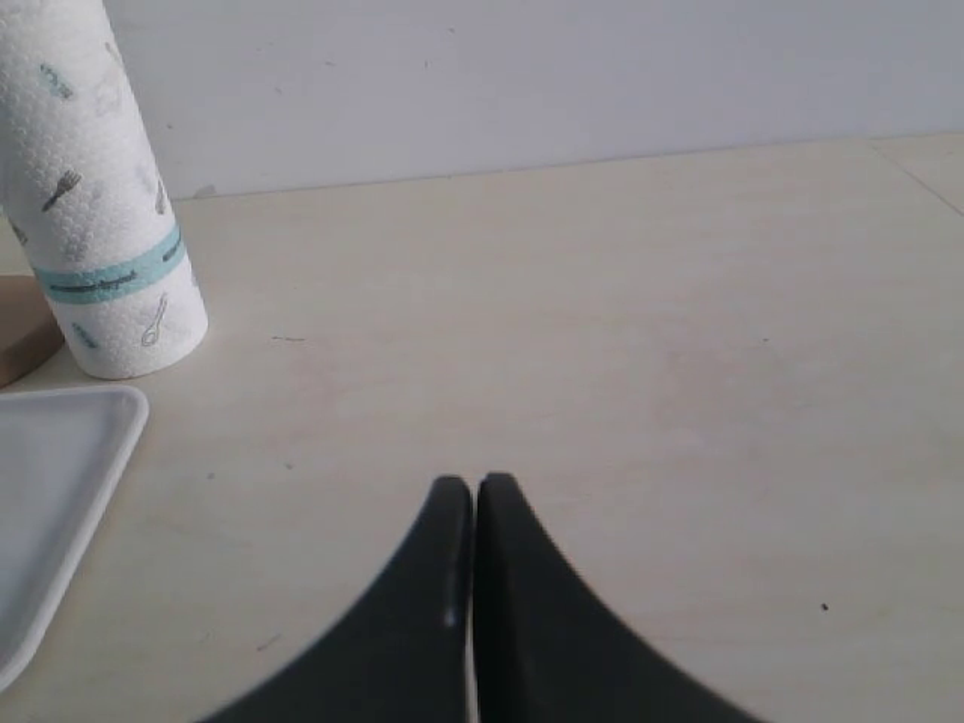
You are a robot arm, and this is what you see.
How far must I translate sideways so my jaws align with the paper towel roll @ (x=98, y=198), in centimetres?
Left 19.6 cm
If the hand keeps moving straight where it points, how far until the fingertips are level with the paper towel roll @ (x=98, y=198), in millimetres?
Approx. 294 mm
